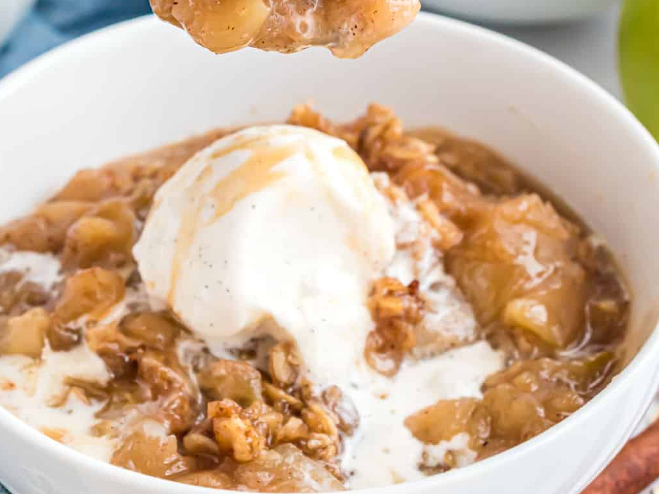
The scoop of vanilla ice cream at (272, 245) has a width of 51 mm.
